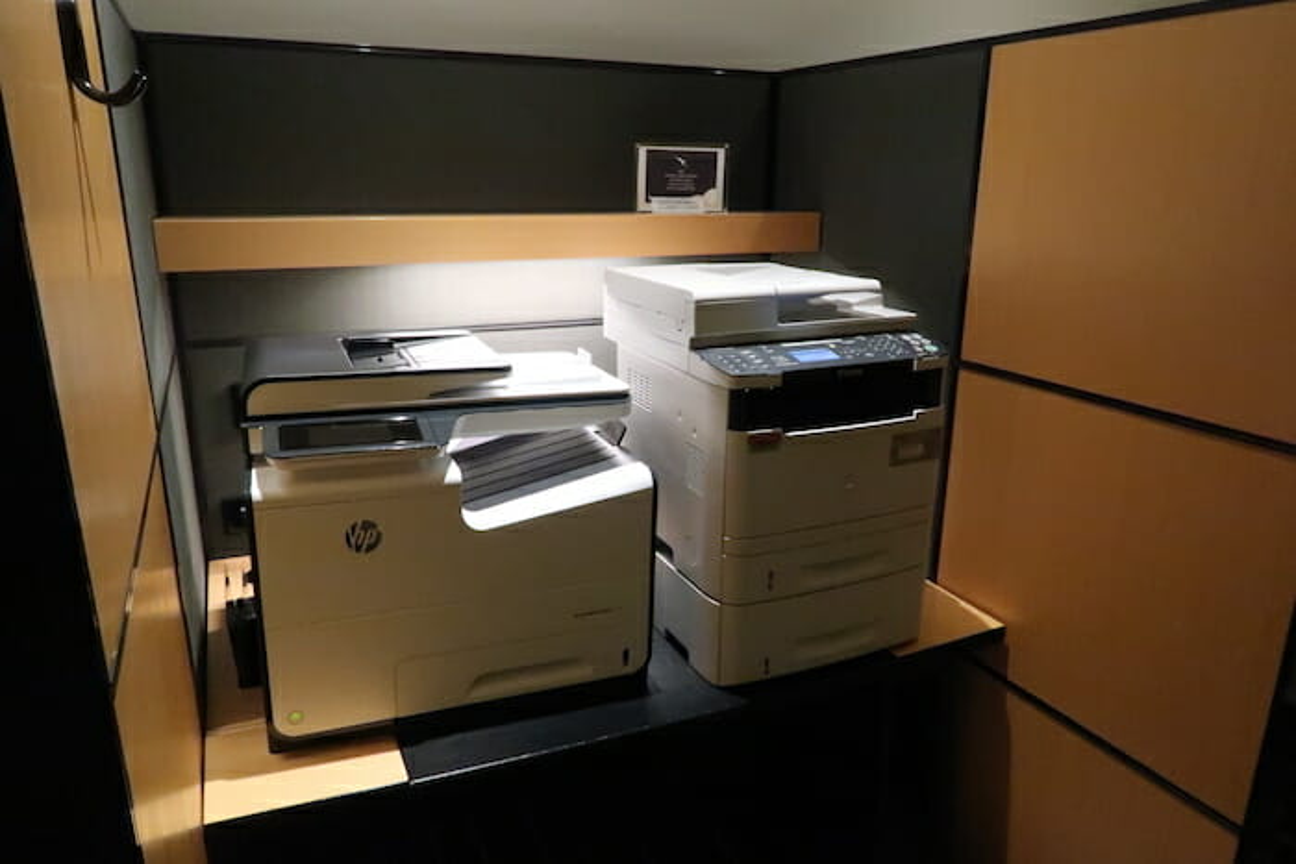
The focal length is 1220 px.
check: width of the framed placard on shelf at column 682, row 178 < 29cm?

Yes.

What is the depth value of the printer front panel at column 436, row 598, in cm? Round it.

Around 161cm.

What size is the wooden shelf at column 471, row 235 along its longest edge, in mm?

Around 1023mm, longest side.

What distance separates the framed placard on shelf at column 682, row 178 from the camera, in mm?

Looks like 2170mm.

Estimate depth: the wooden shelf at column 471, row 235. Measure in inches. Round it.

75in.

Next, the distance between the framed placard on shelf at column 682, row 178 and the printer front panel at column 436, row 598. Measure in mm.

About 938mm.

